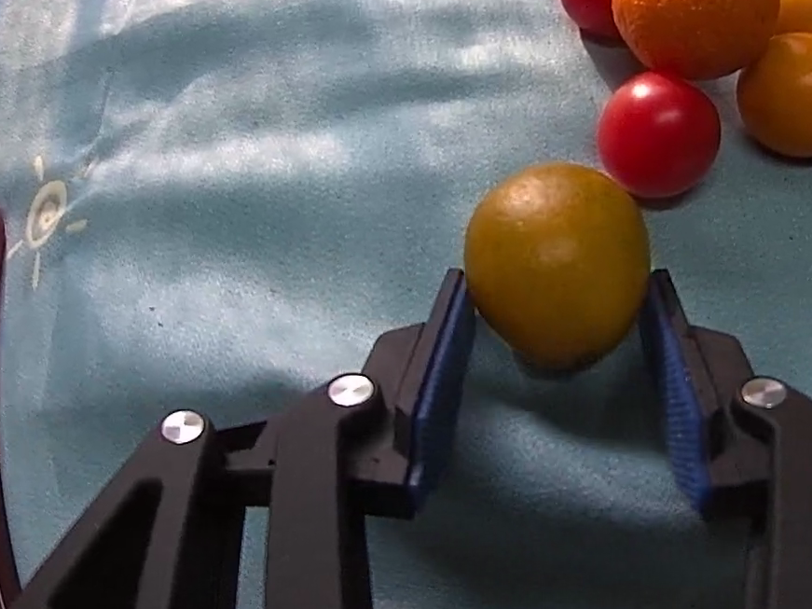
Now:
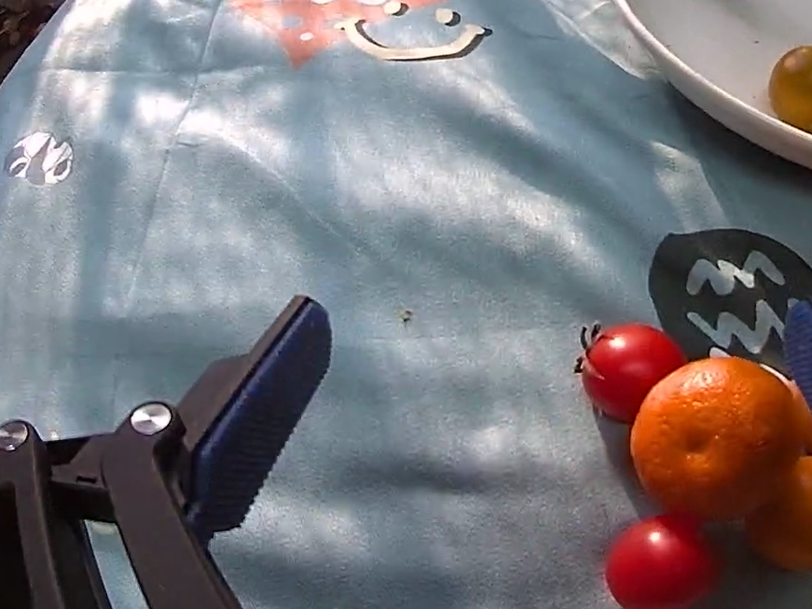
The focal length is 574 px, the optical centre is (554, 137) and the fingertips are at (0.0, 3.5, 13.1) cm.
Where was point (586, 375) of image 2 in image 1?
out of view
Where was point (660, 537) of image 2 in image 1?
[649, 90]
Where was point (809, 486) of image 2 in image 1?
[799, 51]
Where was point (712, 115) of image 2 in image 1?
out of view
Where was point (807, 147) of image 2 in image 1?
out of view
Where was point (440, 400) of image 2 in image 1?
[424, 27]
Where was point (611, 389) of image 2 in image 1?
out of view
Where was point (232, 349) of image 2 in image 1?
[224, 22]
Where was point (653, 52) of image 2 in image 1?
out of view
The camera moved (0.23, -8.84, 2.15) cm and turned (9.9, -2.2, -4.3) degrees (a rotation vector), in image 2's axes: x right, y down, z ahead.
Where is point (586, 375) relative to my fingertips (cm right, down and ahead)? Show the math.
Match in image 1: out of view, so can't triangulate
Estimated depth ~ 15.7 cm
Right of the camera ~ 0.9 cm
Down from the camera ~ 6.9 cm
From the fingertips = (right, down, depth) - fingertips = (0.9, 6.9, 15.7) - (0.0, 3.5, 13.1) = (0.9, 3.4, 2.6) cm
Would the fingertips close on that exact spot? no
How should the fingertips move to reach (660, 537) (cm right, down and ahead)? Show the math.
Match in image 1: (649, 90)
Lens distortion: too large to triangulate
Estimated depth ~ 11.6 cm
Right of the camera ~ 2.6 cm
Down from the camera ~ 10.0 cm
From the fingertips = (right, down, depth) - fingertips = (2.6, 10.0, 11.6) - (0.0, 3.5, 13.1) = (2.6, 6.5, -1.5) cm
Would the fingertips close on that exact spot? no
